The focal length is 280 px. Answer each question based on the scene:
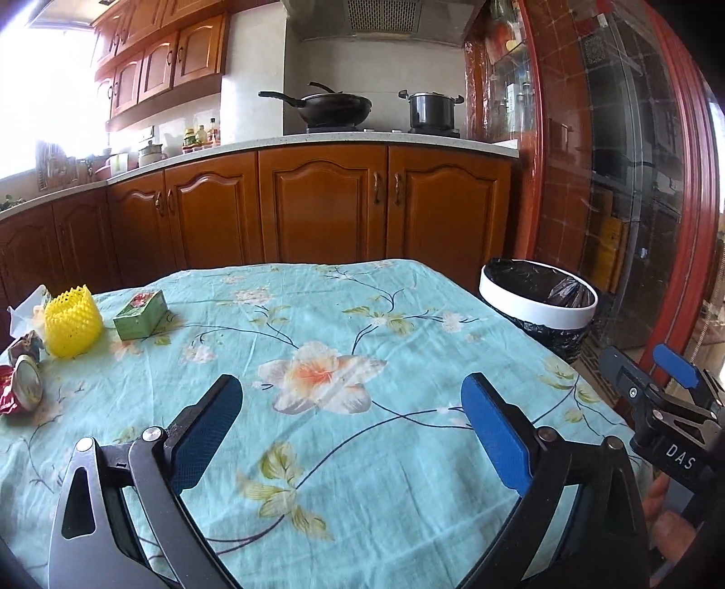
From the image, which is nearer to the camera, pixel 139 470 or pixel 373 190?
pixel 139 470

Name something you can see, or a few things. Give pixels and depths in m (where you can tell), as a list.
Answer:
- light blue floral cloth [326, 317]: 0.330 m
- green box [141, 314]: 0.267 m
- crumpled wrapper [26, 348]
- wok [333, 108]: 0.934 m
- crushed red can [21, 388]
- yellow foam net [73, 327]

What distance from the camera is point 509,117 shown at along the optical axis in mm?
872

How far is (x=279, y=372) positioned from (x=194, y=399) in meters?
0.08

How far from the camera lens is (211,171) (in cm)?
90.0

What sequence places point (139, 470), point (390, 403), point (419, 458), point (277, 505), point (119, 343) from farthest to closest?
point (119, 343) > point (390, 403) > point (419, 458) > point (277, 505) > point (139, 470)

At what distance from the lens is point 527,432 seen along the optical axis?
2.62 inches

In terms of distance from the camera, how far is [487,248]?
3.073 feet

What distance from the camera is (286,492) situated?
13.3cm

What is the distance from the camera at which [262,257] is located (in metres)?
1.03

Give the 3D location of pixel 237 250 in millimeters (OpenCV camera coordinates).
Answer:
(-436, -187, 1030)

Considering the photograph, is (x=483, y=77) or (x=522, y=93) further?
(x=483, y=77)

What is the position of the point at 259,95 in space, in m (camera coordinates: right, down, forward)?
(-0.338, -0.771, 0.821)

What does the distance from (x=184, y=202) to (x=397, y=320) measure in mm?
1054

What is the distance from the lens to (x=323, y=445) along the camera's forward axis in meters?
0.17

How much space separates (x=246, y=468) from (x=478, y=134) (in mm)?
1568

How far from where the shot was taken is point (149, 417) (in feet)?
0.56

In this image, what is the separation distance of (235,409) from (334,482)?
0.08 metres
